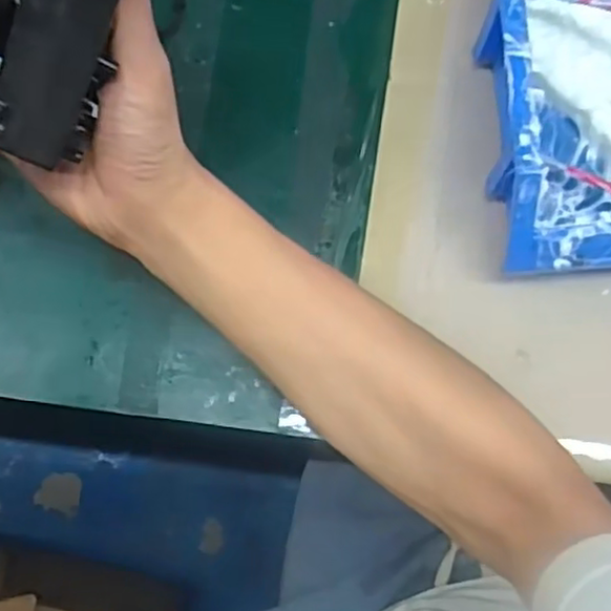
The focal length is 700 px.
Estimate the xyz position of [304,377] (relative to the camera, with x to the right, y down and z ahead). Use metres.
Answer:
(0.000, 0.036, 0.349)

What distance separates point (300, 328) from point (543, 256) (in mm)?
154

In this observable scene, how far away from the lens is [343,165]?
457 mm

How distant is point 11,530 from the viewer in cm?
108.5

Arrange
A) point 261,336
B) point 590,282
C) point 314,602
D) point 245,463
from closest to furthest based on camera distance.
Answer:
point 261,336
point 590,282
point 314,602
point 245,463

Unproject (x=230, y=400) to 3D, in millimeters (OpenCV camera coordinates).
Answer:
(-46, 58, 423)

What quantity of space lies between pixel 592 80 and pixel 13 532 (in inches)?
40.71

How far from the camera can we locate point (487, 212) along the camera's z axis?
1.449ft

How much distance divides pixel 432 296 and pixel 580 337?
96 millimetres

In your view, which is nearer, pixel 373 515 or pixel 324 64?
pixel 324 64

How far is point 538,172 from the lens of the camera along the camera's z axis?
36.8 cm

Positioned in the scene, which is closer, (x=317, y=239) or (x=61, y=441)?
(x=317, y=239)

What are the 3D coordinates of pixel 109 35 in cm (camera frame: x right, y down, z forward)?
(-7.9, -10.9, 29.3)

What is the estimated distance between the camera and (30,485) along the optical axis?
1.112 m

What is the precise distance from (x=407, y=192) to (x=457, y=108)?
6.5 cm

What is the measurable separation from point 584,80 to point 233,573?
90.5cm

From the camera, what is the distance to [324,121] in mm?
462

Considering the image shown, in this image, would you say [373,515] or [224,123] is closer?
[224,123]

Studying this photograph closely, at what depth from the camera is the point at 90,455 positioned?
3.743 feet

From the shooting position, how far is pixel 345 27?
47.9 cm

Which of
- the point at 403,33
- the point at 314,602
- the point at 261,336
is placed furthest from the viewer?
the point at 314,602

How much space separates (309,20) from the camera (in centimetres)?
47.8

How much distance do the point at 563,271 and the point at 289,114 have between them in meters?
0.199
